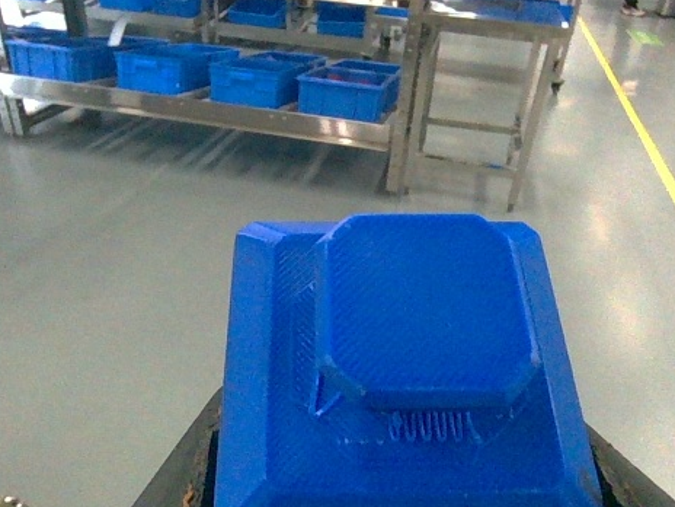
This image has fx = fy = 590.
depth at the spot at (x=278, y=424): 6.7 centimeters.
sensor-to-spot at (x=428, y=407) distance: 6.5 centimeters.
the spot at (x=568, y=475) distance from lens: 6.6 centimeters.
